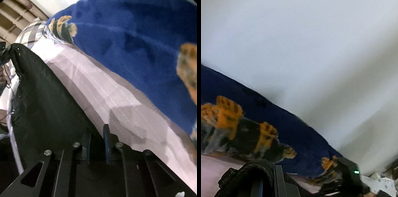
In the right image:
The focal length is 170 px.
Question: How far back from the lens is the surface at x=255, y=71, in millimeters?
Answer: 372 millimeters

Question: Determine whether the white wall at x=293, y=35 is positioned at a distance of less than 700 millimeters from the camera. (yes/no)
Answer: yes

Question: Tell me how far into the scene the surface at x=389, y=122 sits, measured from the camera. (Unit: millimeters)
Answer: 794 millimeters

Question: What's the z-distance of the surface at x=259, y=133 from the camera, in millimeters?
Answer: 281 millimeters

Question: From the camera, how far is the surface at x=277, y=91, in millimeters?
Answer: 428 millimeters

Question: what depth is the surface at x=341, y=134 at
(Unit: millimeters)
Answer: 670 millimeters

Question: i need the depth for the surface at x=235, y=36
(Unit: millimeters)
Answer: 308 millimeters

